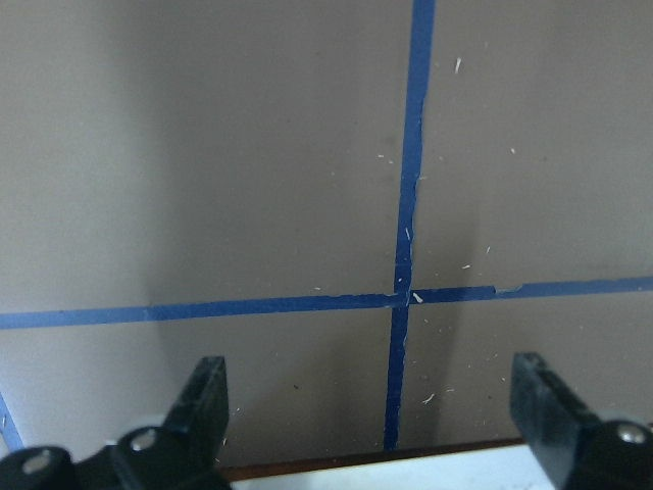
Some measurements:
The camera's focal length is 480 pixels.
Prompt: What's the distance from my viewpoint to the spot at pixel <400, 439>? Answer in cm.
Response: 32 centimetres

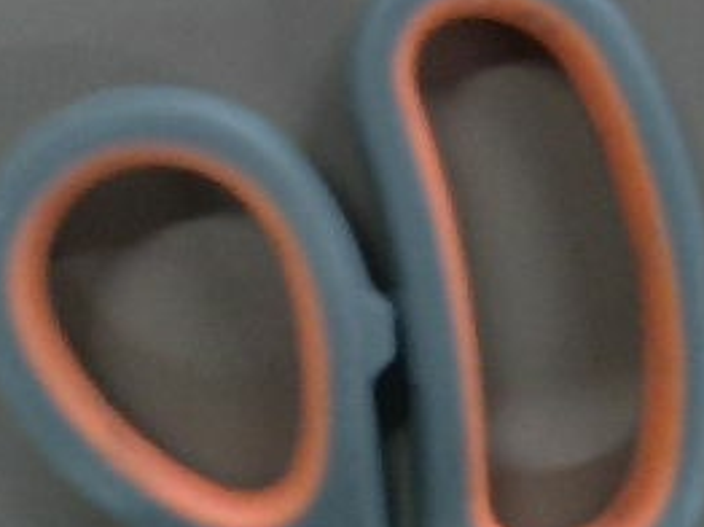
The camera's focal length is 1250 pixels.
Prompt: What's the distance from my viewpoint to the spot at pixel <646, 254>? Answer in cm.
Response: 14 centimetres

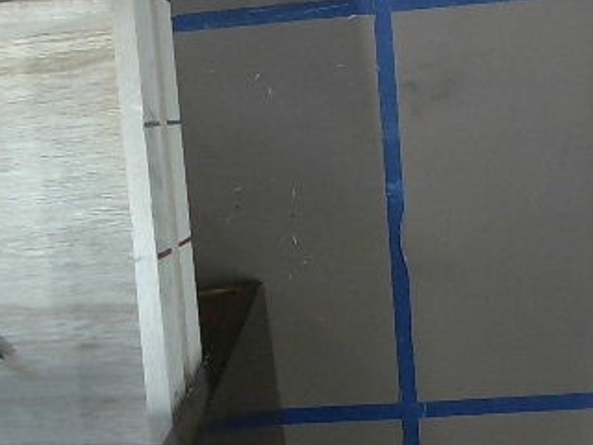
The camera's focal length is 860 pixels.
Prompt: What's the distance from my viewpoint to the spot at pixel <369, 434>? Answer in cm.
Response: 52 centimetres

